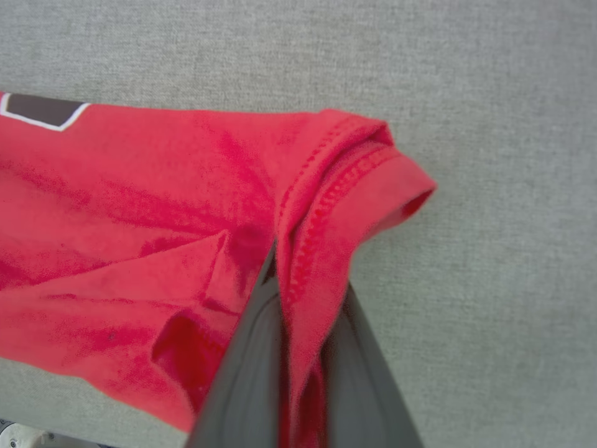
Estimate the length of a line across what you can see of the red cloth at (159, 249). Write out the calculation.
Actual size ~ 14.1 cm
Opposite edges: (148, 412), (169, 110)
Apparent size = sqrt((169 - 148)**2 + (412 - 110)**2) = 303 px
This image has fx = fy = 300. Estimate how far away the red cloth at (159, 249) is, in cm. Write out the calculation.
Distance = focal length * actual size / apparent size = 300 * 14.1 / 303 = 14.0 cm
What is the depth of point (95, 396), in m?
0.151
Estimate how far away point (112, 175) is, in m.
0.135
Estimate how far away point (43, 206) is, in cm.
14.0
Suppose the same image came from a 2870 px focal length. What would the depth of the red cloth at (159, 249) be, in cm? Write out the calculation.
Distance = focal length * actual size / apparent size = 2870 * 14.1 / 303 = 133.6 cm
